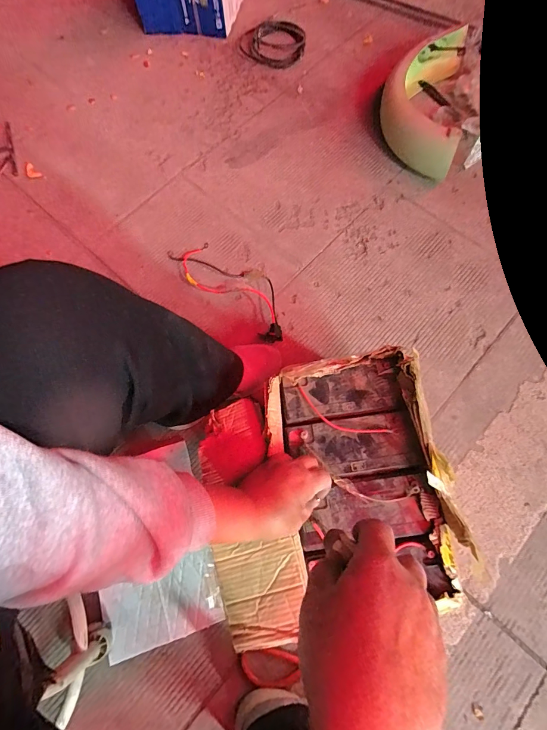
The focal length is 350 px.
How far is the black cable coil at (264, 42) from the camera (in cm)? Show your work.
Edges: (239, 44), (305, 44)
Real size ~ 17.9 cm
Size in the image = 305 - 239 = 66 px
Distance = focal length * real size / size in the image = 350 * 17.9 / 66 = 94.9 cm
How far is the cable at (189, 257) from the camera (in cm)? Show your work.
Edges: (169, 253), (280, 341)
Real size ~ 29.2 cm
Size in the image = sqrt((280 - 169)**2 + (341 - 253)**2) = 142 px
Distance = focal length * real size / size in the image = 350 * 29.2 / 142 = 72.0 cm
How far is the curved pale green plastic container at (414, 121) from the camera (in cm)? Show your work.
Edges: (444, 32), (436, 182)
Real size ~ 35.5 cm
Size in the image = sqrt((444 - 436)**2 + (182 - 32)**2) = 150 px
Distance = focal length * real size / size in the image = 350 * 35.5 / 150 = 82.8 cm
